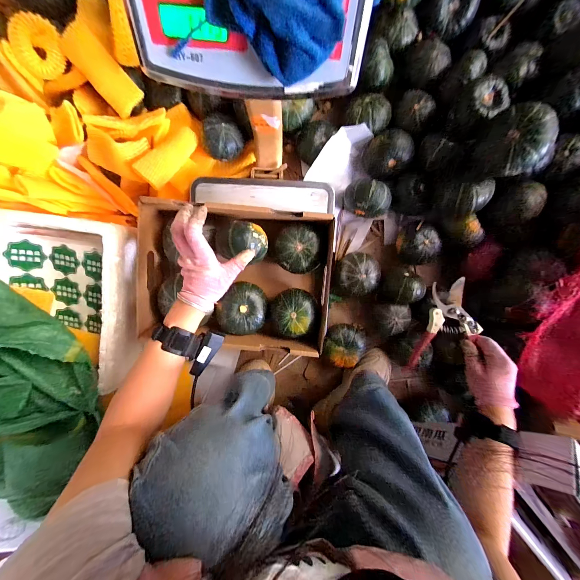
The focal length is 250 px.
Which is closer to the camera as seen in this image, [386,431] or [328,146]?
[386,431]

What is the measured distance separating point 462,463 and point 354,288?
0.352 metres

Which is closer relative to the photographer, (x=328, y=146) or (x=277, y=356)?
(x=328, y=146)

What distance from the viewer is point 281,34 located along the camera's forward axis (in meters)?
0.231

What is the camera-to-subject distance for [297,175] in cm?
59.6

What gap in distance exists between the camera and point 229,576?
17.3 cm

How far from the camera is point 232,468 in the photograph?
0.213 metres

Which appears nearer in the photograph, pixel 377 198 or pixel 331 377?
pixel 377 198

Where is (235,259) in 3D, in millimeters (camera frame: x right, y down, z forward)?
(-85, -47, 390)

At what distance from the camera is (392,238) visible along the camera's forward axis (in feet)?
1.967

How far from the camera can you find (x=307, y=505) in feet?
1.157

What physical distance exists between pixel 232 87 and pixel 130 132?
1.085 feet

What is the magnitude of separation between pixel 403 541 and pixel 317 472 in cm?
17.1

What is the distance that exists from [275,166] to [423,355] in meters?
0.541

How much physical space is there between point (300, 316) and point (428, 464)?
0.895 feet

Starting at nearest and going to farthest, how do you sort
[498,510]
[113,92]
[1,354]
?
1. [498,510]
2. [1,354]
3. [113,92]

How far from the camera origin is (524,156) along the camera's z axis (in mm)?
394

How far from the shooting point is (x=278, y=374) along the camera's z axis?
651 mm

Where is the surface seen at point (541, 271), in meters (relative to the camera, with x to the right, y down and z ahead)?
(0.460, -0.035, 0.463)

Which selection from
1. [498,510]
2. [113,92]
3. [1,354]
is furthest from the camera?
[113,92]

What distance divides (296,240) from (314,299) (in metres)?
0.118

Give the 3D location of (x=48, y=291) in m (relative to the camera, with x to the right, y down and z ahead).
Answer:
(-0.493, 0.003, 0.511)

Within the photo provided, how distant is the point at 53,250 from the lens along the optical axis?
1.626 feet
